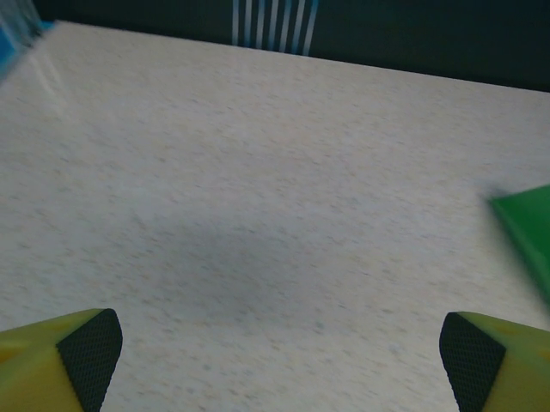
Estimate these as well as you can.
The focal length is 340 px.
* **fingertip approach offset of the green paper located at <522, 212> (centimetres):** 24.4
* **the green paper located at <522, 212> left/right of gripper:** right
